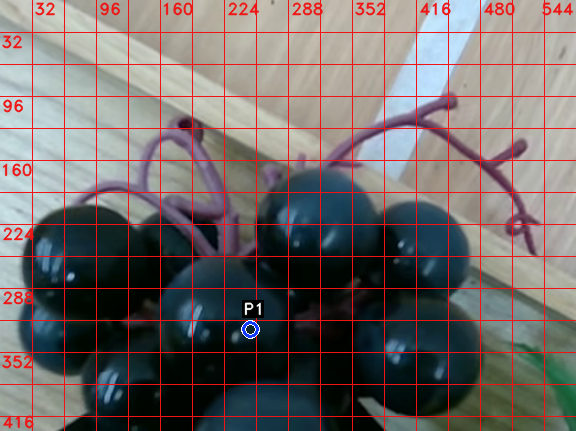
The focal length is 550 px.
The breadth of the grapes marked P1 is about 19 millimeters.
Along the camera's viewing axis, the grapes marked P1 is 76 millimeters out.
